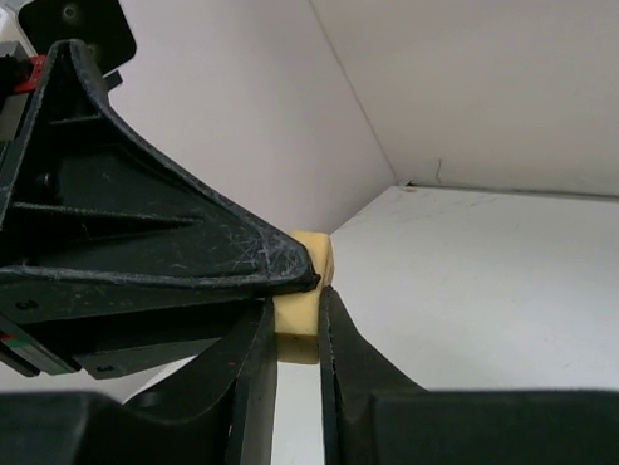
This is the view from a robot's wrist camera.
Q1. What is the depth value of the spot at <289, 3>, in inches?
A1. Approx. 30.0 inches.

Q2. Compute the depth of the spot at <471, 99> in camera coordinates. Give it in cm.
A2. Approx. 65.2 centimeters.

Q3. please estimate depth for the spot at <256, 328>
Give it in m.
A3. Approx. 0.110 meters.

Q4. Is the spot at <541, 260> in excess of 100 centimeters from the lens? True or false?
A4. False.

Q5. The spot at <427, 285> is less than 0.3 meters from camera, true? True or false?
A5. False.

